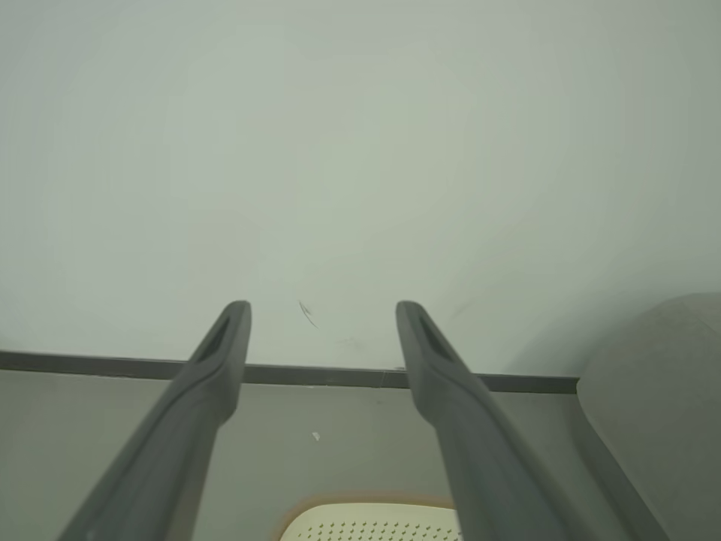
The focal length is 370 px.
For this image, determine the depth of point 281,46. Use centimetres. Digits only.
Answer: 38.5
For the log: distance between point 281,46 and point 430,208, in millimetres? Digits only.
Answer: 275
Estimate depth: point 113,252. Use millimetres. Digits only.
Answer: 509
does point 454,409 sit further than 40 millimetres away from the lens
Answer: Yes
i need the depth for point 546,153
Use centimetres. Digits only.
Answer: 48.0
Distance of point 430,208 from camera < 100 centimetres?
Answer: Yes
